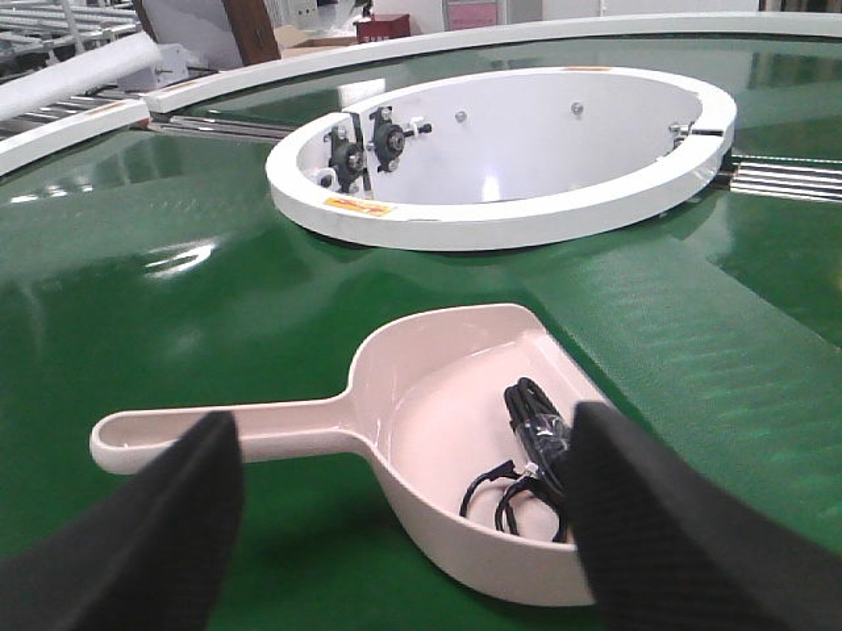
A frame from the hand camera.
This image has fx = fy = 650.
To be level with the dustpan @ (461, 435), the gripper must still advance 241 mm.
The lateral shift required before the jaws line up with the dustpan @ (461, 435) is 39 mm right.
